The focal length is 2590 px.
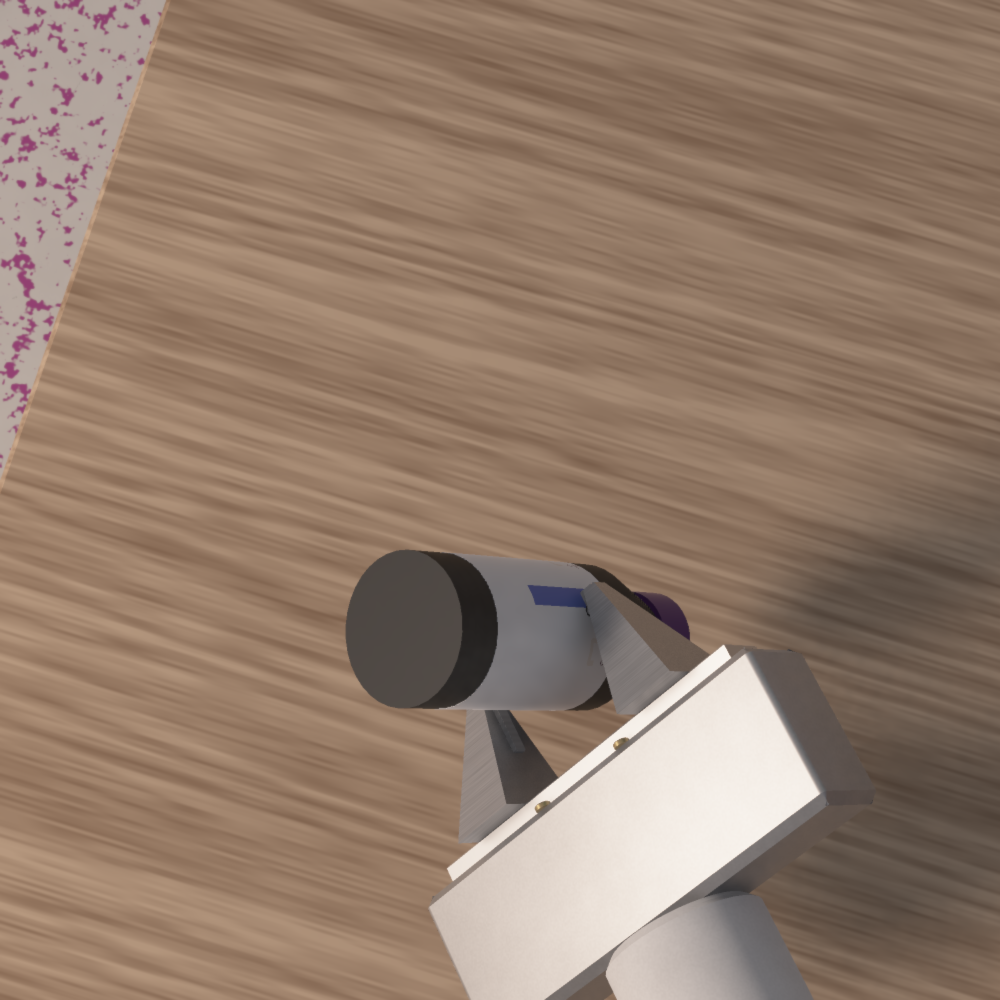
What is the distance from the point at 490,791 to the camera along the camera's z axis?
0.755 metres

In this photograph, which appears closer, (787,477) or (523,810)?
(523,810)

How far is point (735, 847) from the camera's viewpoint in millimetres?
698

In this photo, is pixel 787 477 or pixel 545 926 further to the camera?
pixel 787 477

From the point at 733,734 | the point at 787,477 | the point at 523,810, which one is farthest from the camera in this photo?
the point at 787,477

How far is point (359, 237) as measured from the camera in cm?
87.3

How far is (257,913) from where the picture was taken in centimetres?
83.1

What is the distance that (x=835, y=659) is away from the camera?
0.849 meters

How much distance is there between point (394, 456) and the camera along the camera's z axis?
2.818 feet

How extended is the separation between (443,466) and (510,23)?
15.6 cm

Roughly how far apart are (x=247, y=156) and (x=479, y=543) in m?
0.154

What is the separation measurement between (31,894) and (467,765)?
162 millimetres

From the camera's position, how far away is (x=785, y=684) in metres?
0.702

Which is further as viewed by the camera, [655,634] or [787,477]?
[787,477]

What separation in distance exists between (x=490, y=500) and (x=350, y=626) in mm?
132

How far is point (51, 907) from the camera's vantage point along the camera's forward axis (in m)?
0.831

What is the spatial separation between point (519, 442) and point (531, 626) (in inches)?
5.54

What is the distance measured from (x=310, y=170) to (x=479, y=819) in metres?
0.245

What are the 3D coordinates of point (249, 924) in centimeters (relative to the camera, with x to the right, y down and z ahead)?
(-8.0, 13.6, 83.1)

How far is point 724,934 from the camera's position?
699 millimetres

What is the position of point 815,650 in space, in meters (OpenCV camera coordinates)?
(0.104, 0.049, 0.849)

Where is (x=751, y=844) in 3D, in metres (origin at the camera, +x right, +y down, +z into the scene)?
(0.067, 0.092, 0.694)

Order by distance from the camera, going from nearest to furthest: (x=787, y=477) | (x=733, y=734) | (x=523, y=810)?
(x=733, y=734)
(x=523, y=810)
(x=787, y=477)
